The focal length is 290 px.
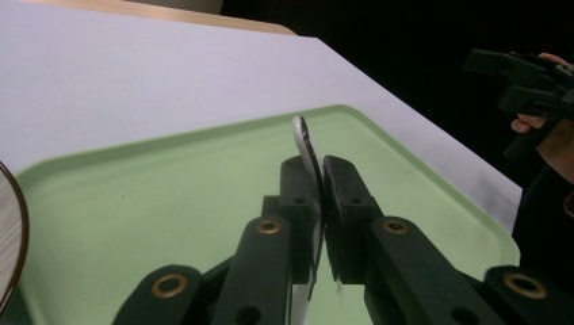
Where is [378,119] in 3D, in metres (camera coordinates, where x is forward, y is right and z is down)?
(0.447, 0.141, -0.064)

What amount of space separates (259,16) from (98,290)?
58.00 inches

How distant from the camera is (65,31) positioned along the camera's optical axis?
0.907 ft

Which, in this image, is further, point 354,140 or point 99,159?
point 354,140

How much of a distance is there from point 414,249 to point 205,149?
0.197 m

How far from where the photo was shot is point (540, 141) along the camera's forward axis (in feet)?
1.072

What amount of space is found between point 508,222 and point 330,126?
26.3 cm

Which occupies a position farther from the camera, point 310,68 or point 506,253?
point 310,68

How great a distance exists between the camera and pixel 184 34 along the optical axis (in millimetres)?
379

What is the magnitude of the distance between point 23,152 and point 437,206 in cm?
36.4

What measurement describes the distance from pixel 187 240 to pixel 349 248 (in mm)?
123

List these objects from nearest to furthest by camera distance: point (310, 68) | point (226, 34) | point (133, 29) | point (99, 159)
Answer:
point (99, 159), point (133, 29), point (226, 34), point (310, 68)

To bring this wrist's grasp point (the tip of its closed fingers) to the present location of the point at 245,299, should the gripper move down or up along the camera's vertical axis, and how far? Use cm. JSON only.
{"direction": "down", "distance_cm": 1.7}

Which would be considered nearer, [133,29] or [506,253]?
[506,253]

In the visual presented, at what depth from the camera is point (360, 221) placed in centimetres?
7.7

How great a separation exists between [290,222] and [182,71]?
284mm

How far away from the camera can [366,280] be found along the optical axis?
79 millimetres

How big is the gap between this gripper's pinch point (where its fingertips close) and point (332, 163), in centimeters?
1.3

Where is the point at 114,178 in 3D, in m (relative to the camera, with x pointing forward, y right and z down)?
(0.182, -0.107, 0.010)

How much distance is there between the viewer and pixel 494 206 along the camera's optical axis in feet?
1.292

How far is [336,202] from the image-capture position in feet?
0.268

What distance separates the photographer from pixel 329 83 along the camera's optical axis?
18.79 inches

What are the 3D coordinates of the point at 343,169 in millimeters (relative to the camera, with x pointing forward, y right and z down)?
(97, 19, 3)

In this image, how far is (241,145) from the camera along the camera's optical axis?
257mm

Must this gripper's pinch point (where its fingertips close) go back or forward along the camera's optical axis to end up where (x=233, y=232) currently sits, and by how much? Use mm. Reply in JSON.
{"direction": "forward", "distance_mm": 78}

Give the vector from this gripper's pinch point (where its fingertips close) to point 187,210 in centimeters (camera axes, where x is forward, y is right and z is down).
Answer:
(7.4, -7.3, 2.4)

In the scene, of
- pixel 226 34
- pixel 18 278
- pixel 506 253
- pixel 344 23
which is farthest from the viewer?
pixel 344 23
